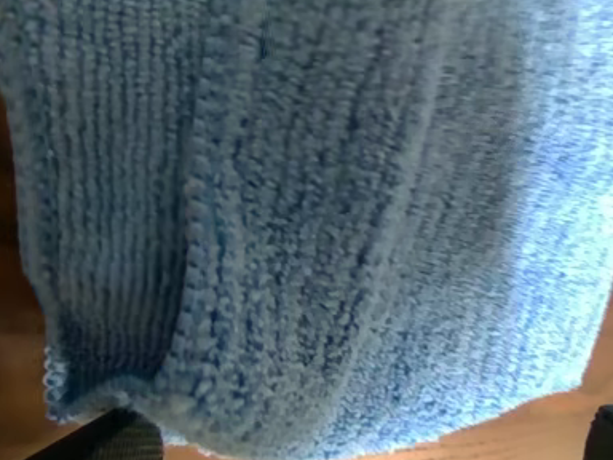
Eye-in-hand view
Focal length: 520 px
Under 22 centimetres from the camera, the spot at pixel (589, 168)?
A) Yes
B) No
A
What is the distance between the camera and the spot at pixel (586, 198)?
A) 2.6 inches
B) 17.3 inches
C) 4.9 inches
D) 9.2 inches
C
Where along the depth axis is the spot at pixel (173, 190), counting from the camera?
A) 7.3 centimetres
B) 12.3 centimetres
A
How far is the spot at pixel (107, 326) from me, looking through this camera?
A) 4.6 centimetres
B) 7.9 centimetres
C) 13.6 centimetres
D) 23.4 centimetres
B
